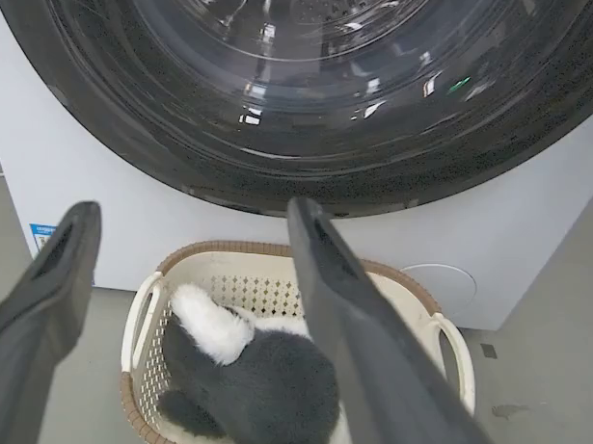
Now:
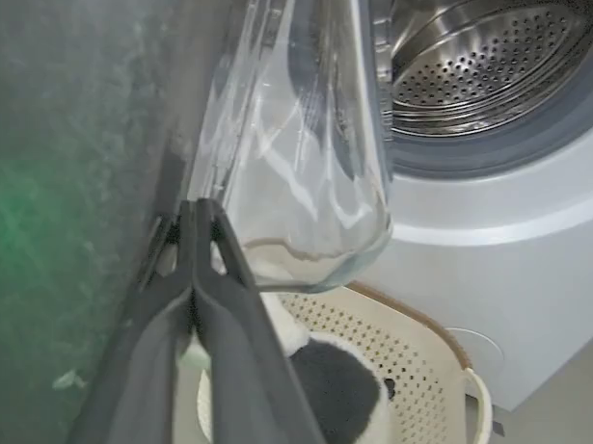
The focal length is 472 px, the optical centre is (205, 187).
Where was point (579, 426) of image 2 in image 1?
[572, 320]
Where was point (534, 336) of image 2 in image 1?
[503, 252]
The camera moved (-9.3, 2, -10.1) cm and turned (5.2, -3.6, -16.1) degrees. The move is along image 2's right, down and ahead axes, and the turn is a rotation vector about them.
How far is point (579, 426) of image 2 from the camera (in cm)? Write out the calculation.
In image 1: (572, 320)
Lens distortion: too large to triangulate
Depth by eye ≈ 67.6 cm
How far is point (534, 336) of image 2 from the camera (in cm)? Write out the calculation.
In image 1: (503, 252)
Lens distortion: too large to triangulate
Depth by eye ≈ 56.3 cm
